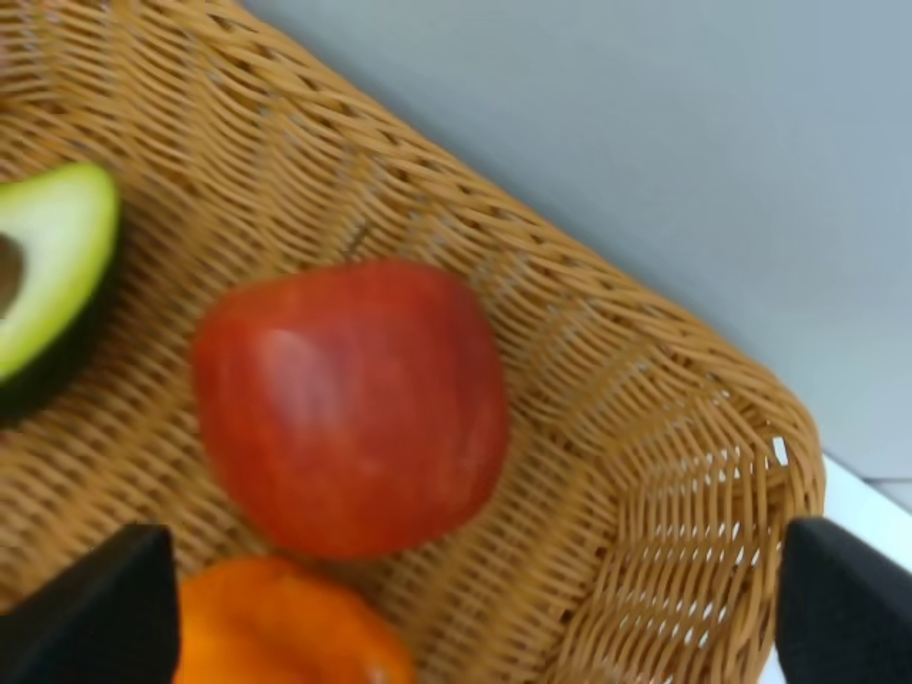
tool tip to the apple seen at (352,403) along axis (centimeters):
7.1
the apple seen at (352,403) L-R distance from jaws (centimeters; count right as positive):
-2.7
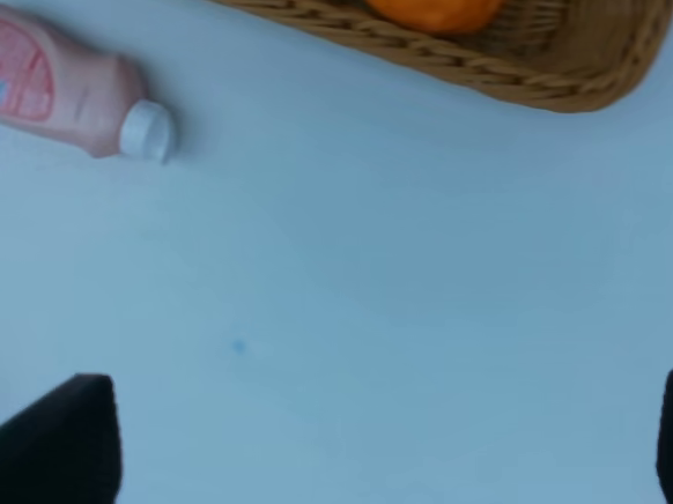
tool tip to the pink bottle seen at (69,101) along axis (centimeters):
22.9
the pink bottle seen at (69,101) L-R distance from jaws (centimeters; positive means right):
-14.3
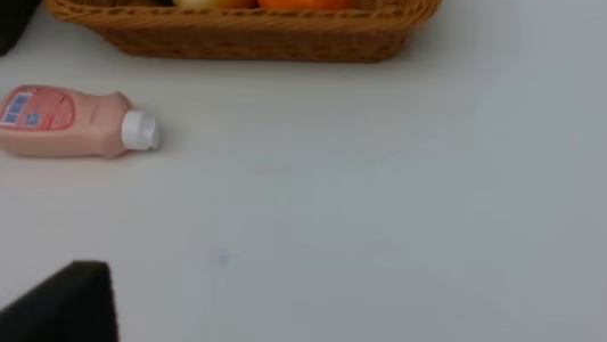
tool tip to the fruit basket seen at (245,30) along axis (centimeters):
37.9
the fruit basket seen at (245,30) L-R distance from jaws (centimeters; use signs: + is right):
-8.7
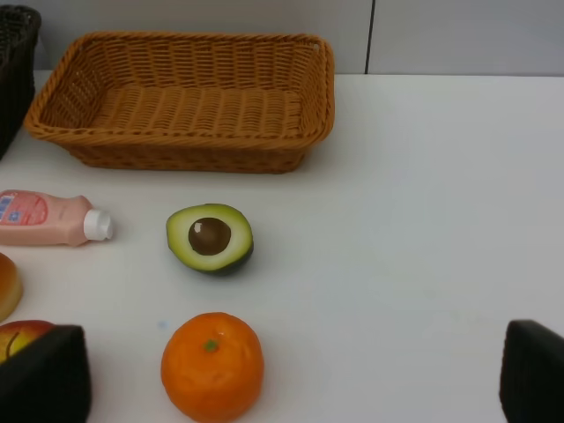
tool tip to the tangerine seen at (211,366) along axis (centimeters):
18.7
the tangerine seen at (211,366) L-R distance from jaws (centimeters; count right as positive):
-4.9
